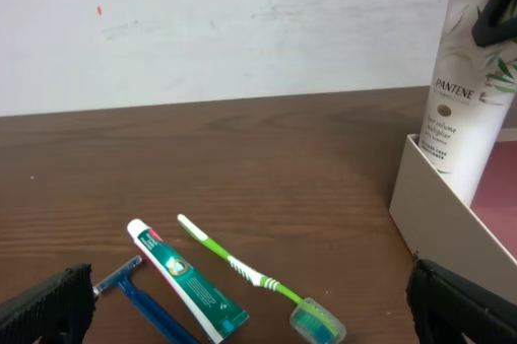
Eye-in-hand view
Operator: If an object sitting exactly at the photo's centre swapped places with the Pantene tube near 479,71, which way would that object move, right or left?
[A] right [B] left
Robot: A
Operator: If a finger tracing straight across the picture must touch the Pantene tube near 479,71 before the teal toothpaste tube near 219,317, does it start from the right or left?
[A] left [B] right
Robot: B
